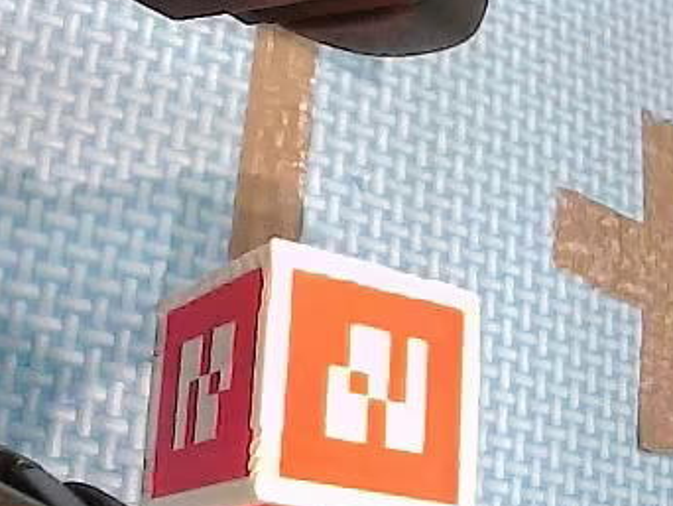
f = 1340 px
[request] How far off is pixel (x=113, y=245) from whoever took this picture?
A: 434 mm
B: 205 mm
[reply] B
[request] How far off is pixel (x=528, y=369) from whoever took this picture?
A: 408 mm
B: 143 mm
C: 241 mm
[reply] C
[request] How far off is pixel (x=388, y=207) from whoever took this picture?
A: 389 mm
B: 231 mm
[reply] B
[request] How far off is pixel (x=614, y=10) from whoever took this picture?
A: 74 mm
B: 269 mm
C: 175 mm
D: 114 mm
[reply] B
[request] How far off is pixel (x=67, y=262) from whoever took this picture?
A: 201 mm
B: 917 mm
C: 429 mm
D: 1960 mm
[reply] A
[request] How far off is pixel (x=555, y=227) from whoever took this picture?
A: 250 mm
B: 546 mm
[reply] A
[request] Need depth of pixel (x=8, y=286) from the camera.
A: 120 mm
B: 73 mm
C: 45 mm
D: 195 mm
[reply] D
